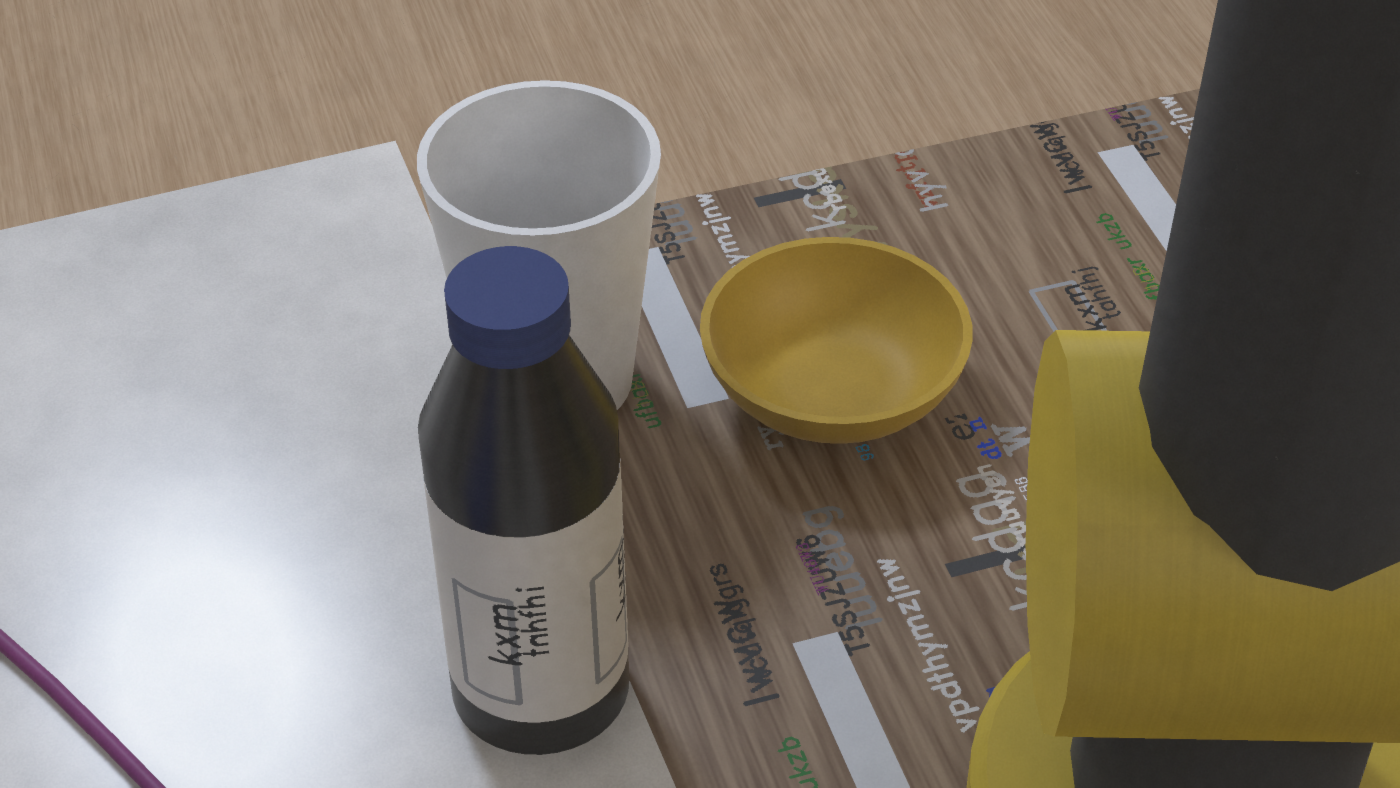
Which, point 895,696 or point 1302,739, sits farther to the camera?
point 895,696

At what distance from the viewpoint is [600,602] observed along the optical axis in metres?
0.62

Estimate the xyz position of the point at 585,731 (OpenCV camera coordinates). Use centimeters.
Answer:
(-3.2, 9.4, 65.2)

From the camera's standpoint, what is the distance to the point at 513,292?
1.842ft

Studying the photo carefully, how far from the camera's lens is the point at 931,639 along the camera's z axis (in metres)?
0.68

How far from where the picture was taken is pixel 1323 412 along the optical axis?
1.489 feet

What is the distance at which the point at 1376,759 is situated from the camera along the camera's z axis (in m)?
0.61

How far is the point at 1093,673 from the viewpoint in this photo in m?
0.51

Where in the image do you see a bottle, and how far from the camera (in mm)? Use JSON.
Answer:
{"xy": [525, 511], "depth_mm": 582}

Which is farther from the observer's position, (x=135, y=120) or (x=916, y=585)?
(x=135, y=120)

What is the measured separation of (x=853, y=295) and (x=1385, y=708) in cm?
29.9

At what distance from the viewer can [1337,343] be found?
1.441 feet

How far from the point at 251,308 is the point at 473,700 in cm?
19.9

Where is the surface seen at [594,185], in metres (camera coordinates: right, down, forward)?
(-0.033, -0.066, 0.735)

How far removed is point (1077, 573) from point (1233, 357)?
0.212ft

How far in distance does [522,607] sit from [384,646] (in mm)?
88

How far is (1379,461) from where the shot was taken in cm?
46.2

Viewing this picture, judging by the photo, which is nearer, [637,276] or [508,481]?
[508,481]
